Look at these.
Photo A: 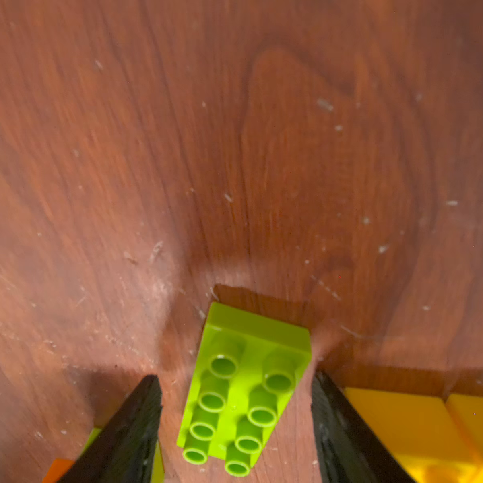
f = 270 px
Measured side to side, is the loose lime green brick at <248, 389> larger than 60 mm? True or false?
False
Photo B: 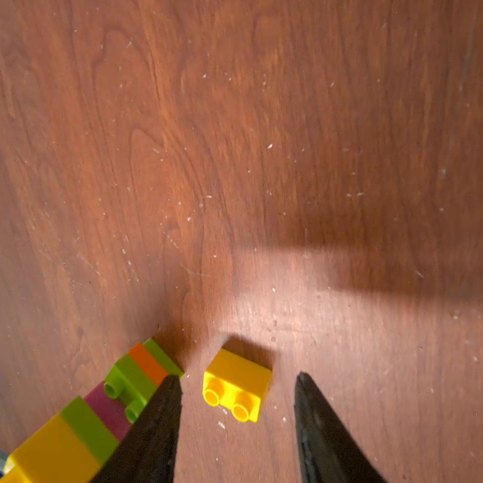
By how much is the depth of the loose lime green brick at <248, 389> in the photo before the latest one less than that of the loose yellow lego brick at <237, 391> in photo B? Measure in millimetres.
51 mm
